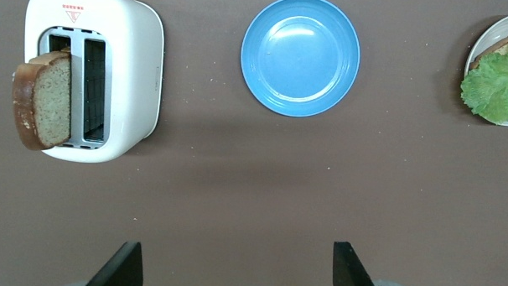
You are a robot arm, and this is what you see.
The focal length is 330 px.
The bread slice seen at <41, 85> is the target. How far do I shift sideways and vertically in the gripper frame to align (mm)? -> Left: 222 millimetres and up: 90 millimetres
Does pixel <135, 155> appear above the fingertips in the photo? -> Yes
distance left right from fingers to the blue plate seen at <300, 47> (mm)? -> Right: 80 millimetres
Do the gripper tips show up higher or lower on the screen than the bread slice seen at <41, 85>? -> Lower
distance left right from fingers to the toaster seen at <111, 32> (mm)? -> Left: 167 millimetres
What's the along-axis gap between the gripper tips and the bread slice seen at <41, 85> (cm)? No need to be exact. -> 19 centimetres
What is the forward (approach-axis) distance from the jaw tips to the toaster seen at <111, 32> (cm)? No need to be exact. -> 24 centimetres
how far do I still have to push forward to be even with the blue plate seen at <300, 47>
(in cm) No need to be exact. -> 40 centimetres
